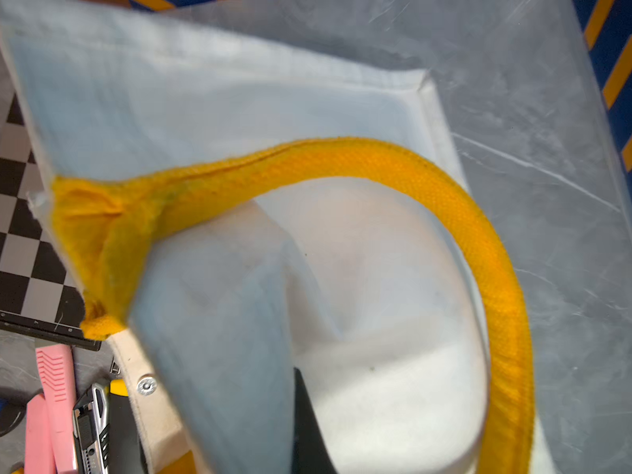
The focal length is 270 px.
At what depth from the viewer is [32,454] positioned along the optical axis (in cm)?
24.8

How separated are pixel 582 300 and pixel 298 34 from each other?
435 millimetres

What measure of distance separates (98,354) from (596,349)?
0.55 metres

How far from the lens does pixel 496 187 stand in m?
0.33

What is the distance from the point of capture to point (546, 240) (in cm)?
33.5

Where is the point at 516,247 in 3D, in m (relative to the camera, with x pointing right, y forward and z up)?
(0.224, 0.331, -0.010)

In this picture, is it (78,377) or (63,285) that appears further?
(78,377)

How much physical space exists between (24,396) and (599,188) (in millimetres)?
687

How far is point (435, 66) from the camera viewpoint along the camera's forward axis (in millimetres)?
338

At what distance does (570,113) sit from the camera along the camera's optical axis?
13.81 inches

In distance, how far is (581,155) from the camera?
1.141ft

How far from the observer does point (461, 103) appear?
33.8cm

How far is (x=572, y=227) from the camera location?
0.34 meters

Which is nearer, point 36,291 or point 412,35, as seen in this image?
point 36,291

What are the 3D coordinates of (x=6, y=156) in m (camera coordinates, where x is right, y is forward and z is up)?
(-0.330, 0.243, 0.080)

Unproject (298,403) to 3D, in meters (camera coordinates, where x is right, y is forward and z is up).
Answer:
(-0.005, 0.074, -0.043)

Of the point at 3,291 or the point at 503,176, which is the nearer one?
the point at 3,291

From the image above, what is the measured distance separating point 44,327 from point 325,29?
1.440ft

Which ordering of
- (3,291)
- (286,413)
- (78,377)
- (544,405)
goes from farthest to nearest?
(544,405)
(78,377)
(3,291)
(286,413)

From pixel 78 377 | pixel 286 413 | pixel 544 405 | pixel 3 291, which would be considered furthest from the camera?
pixel 544 405

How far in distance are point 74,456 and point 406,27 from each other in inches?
23.11

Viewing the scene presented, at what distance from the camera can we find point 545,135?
0.34 m

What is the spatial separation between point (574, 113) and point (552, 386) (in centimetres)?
29.2
